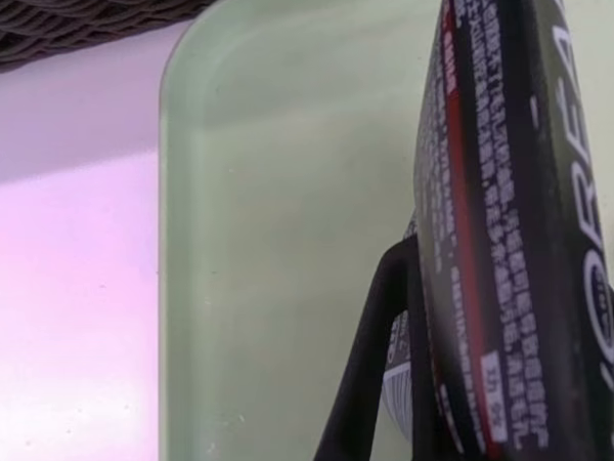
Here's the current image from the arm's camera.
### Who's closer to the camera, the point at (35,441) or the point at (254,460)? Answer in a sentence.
The point at (254,460) is closer.

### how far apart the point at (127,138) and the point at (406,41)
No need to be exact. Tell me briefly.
0.10 meters or so.

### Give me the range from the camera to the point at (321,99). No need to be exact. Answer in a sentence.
Its depth is about 0.22 meters.

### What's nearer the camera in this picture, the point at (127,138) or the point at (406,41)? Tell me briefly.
the point at (406,41)

